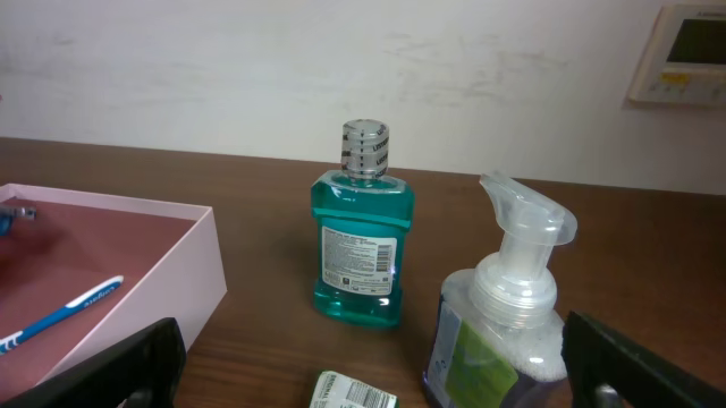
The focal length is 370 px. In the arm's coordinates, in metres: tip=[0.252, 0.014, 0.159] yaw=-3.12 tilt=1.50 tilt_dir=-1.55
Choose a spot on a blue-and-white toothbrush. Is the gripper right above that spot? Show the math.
Blue-and-white toothbrush: pixel (99, 292)
Where the gripper would land: below the image
Gap right in the image ≈ -0.229 m
Gap up in the image ≈ 0.181 m
Image right, in the arm's axes = (cos(yaw), sin(yaw)) = (cos(-3.12), sin(-3.12)) = (-1.000, -0.022)
Image up, in the arm's axes = (-sin(yaw), cos(yaw)) = (0.022, -1.000)
Move = gap right × image right + gap up × image up = -0.229 × (-1.000, -0.022) + 0.181 × (0.022, -1.000) = (0.233, -0.176) m
New position = tip + move = (0.252, 0.014) + (0.233, -0.176) = (0.485, -0.162) m
Length of the move = √(0.233² + (-0.176)²) = 0.292 m
Lined up (within 0.02 m)? 0.292 ≥ 0.02, so no
